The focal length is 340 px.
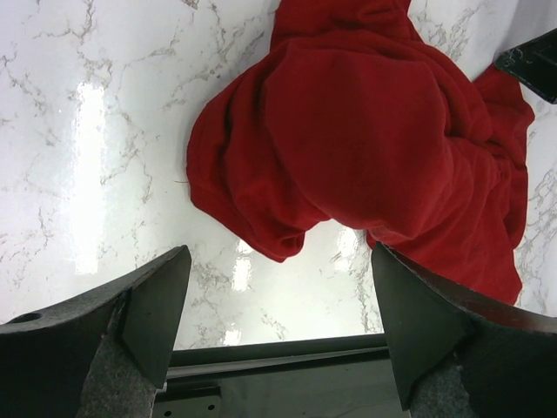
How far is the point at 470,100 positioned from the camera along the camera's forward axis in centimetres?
29.0

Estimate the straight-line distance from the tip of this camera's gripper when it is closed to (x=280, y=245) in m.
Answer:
0.13

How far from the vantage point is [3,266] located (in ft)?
0.78

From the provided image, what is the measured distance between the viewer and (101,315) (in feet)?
0.25

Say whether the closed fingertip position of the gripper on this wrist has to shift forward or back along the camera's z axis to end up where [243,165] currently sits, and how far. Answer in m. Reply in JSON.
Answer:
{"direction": "forward", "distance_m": 0.092}

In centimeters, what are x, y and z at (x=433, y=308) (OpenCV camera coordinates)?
(3.9, 2.5, 8.8)

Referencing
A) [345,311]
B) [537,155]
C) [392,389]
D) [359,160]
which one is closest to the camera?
[359,160]

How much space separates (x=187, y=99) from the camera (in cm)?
24.6

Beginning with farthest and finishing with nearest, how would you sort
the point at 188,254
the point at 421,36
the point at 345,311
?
the point at 345,311 → the point at 421,36 → the point at 188,254

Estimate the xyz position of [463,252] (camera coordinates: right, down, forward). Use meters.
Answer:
(0.183, 0.044, 0.345)

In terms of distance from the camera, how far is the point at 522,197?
370mm

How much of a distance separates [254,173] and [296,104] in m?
0.06

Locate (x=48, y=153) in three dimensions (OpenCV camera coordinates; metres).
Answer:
(-0.158, -0.038, 0.226)

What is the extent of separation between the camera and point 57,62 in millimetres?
213

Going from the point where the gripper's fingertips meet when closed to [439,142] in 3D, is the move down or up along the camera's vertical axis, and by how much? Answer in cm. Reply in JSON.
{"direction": "up", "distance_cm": 5.6}

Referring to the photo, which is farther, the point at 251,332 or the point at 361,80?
the point at 251,332

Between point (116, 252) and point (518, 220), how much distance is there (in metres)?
0.41

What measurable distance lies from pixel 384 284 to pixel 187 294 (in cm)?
20.7

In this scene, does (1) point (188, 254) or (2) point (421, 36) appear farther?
(2) point (421, 36)

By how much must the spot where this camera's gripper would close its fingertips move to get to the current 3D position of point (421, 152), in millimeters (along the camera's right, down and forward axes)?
(78, -50, 39)

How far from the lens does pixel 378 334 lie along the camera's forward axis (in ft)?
1.29

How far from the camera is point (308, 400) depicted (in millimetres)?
382

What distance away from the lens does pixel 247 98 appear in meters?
0.23

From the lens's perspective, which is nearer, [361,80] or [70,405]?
[70,405]

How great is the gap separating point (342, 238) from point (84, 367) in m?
0.28

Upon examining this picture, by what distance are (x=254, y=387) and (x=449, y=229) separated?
249mm

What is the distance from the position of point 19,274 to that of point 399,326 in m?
0.26
